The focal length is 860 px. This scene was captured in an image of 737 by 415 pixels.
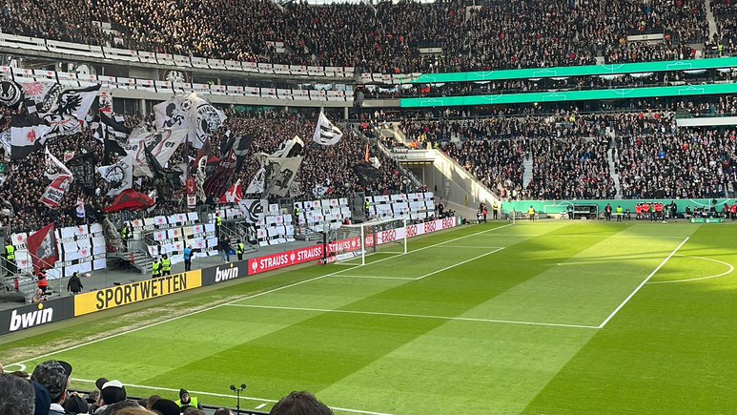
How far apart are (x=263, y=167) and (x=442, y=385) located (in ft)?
97.5

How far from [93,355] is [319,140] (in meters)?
27.7

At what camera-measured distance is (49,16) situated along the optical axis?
56.6m

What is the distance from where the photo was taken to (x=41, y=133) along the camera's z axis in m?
30.9

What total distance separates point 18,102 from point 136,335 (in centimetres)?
1068

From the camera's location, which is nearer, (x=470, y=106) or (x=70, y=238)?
(x=70, y=238)

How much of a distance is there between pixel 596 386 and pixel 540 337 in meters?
5.22

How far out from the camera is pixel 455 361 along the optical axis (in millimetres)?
22307

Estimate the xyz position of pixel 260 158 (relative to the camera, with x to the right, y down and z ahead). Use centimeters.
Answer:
(-626, -282, 4942)

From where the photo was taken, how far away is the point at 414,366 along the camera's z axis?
71.5 feet

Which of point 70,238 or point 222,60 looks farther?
point 222,60

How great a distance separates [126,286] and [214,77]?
42.3m

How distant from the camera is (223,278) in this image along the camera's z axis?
36488 mm

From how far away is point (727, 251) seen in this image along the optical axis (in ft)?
142

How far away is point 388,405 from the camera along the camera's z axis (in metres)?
18.3

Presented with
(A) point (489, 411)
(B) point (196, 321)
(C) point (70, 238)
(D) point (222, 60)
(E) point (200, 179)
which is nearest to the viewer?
(A) point (489, 411)

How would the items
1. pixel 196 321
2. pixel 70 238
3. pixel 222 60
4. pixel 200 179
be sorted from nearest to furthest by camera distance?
pixel 196 321, pixel 70 238, pixel 200 179, pixel 222 60

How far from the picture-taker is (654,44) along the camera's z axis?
260 feet

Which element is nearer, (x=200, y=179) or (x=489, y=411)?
(x=489, y=411)

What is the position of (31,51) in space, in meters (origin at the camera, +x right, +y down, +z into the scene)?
(-21.24, -9.89, 52.80)

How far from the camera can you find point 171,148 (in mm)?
37614

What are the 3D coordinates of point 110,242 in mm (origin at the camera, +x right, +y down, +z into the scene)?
(-11566, 1577, 37617)

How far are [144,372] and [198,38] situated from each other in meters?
52.9
